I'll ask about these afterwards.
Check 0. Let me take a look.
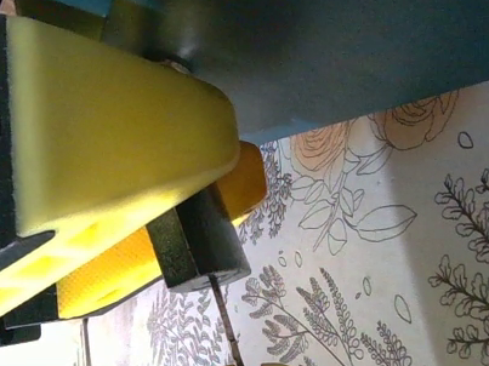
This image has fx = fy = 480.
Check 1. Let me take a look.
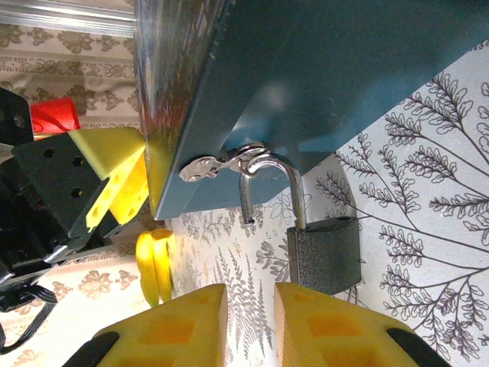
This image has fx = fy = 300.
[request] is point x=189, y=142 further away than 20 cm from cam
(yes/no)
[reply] No.
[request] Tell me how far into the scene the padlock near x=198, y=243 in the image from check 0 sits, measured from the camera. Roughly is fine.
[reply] Approx. 9 cm.
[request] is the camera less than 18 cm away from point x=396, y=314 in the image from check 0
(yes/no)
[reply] Yes.
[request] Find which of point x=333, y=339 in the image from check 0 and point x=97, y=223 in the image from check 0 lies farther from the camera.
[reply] Point x=333, y=339 in the image from check 0.
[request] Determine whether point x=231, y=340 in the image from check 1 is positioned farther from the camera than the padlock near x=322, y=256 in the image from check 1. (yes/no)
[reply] Yes.
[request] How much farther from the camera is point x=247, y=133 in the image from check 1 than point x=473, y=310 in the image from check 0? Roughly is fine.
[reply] 2 cm.
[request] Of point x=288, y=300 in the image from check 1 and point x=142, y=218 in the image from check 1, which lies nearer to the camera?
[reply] Point x=288, y=300 in the image from check 1.
